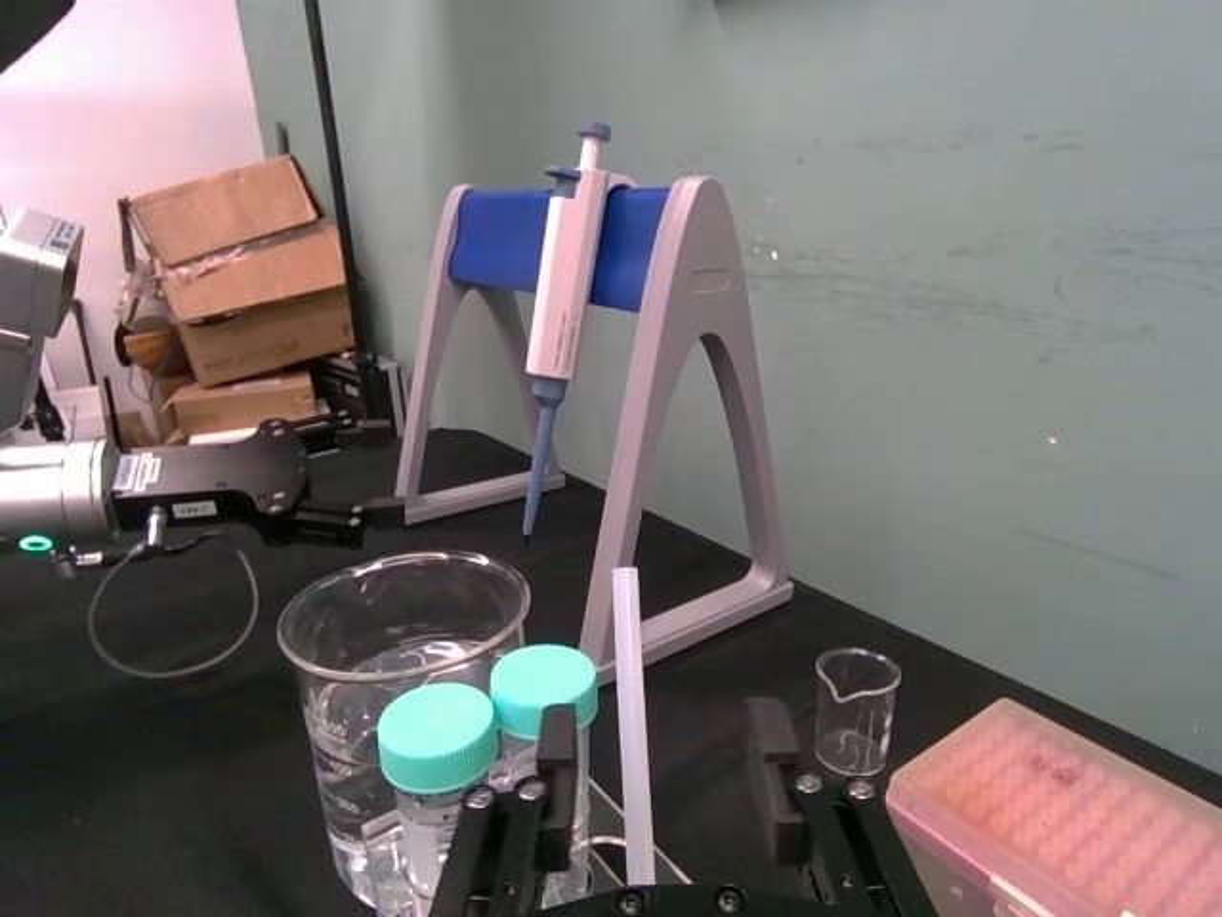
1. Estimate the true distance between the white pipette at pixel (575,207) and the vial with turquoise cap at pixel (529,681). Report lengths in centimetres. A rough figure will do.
28
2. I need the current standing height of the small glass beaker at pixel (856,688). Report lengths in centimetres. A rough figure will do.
5
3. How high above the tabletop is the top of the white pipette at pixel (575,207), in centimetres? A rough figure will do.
27
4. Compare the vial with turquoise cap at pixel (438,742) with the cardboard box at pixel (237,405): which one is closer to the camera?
vial with turquoise cap
